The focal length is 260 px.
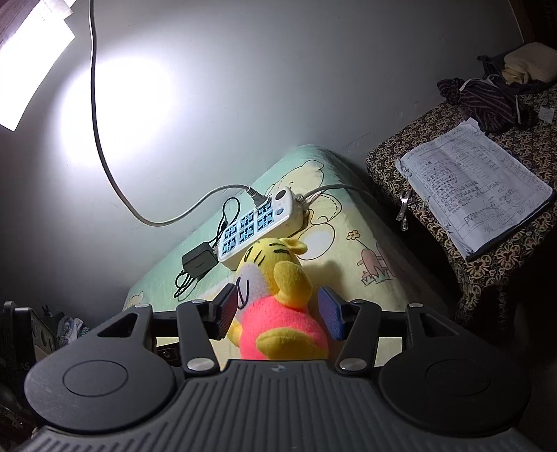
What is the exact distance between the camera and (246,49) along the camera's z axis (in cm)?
45.8

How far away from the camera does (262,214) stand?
1.425ft

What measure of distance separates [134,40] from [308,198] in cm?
52.1

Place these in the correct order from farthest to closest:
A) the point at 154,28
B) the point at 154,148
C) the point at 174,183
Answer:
the point at 174,183
the point at 154,148
the point at 154,28

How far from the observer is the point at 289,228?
391mm

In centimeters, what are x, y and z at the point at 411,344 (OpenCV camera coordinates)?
(3.8, 3.4, 6.2)

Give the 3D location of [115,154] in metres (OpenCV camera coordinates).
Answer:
(-0.415, -0.180, 0.541)

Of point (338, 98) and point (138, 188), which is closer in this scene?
point (338, 98)

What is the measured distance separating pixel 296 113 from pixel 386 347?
20.23 inches

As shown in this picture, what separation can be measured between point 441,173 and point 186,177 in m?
0.570

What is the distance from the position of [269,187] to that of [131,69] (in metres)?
0.428

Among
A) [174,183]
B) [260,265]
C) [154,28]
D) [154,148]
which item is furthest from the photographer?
[174,183]

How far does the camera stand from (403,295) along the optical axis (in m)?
0.235

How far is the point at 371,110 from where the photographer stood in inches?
22.25

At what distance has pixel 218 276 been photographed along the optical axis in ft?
1.529

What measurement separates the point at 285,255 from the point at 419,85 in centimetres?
59.7

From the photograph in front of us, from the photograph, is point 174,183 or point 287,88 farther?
point 174,183

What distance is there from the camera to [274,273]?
0.763 feet

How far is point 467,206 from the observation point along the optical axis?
333 mm

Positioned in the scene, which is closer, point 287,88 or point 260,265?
point 260,265

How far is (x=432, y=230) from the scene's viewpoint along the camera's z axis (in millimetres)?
379

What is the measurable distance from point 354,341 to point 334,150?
0.604m

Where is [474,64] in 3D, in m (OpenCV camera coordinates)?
(0.564, -0.469, 0.479)
